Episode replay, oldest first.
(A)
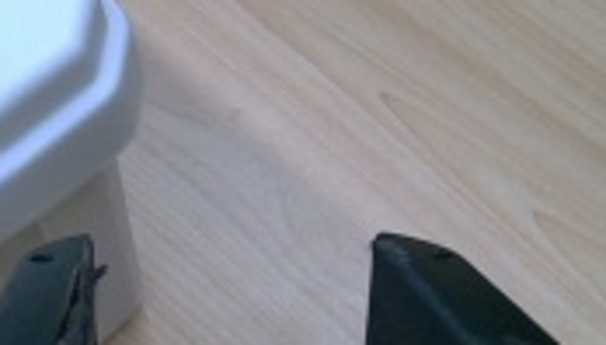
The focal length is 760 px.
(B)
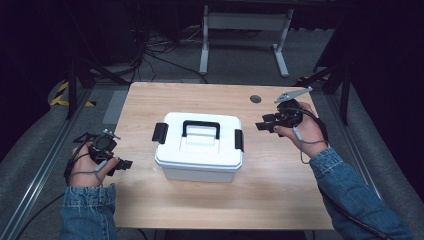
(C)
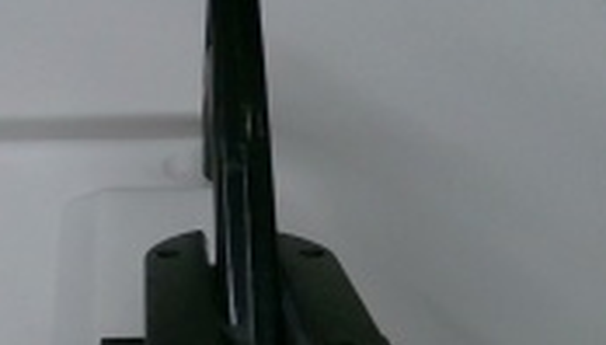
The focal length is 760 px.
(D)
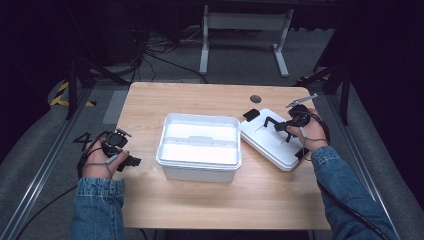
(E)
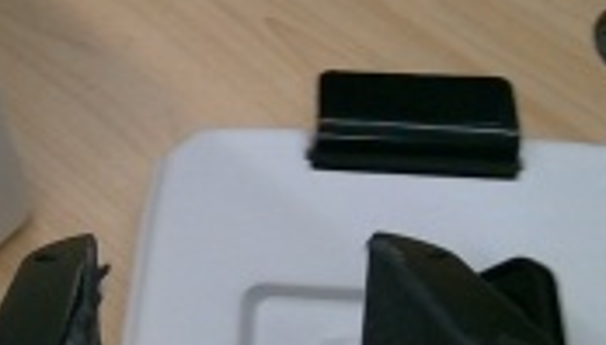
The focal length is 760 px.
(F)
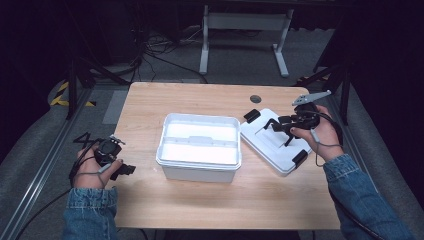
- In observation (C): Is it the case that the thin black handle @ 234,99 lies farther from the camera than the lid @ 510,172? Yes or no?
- No
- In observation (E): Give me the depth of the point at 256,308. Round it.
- About 26cm
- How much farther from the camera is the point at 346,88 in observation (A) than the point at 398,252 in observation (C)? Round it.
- 15cm
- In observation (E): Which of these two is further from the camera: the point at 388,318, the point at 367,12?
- The point at 367,12
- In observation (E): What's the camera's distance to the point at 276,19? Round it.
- About 33cm
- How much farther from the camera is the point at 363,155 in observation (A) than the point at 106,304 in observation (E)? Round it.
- 5cm
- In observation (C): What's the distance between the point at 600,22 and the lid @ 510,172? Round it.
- About 5cm
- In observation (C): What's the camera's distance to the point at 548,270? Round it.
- About 18cm
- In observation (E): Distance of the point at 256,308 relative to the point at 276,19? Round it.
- About 14cm
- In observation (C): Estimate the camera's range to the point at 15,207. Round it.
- About 17cm
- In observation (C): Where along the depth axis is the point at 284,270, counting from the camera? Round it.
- About 9cm
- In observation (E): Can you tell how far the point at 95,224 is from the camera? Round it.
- About 27cm
